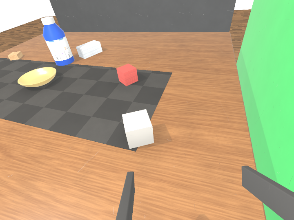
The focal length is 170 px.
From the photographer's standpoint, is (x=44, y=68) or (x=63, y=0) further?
(x=63, y=0)

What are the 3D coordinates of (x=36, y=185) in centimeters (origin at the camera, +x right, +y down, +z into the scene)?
(-14.2, 9.7, 21.9)

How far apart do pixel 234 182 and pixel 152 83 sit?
24.9 cm

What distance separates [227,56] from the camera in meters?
0.447

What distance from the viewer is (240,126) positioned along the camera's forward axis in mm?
263

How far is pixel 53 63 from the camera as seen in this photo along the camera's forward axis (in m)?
0.511

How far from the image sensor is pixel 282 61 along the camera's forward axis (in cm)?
28.9

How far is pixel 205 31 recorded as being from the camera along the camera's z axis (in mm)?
708

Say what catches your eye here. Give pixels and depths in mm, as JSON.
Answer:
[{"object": "block", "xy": [127, 74], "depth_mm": 365}, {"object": "cube", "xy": [138, 128], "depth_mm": 226}, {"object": "bowl", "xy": [37, 77], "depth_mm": 442}, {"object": "bottle", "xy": [56, 42], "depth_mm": 453}]

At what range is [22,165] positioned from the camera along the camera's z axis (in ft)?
0.803

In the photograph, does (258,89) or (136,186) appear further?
(258,89)

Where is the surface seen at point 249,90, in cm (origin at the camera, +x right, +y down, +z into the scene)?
(27.2, -5.1, 45.2)

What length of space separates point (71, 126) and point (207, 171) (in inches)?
8.95

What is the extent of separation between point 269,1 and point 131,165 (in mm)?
467

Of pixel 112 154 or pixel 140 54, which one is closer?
pixel 112 154

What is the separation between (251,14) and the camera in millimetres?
528

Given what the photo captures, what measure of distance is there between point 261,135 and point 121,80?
0.310 meters

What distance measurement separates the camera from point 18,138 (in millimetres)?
285
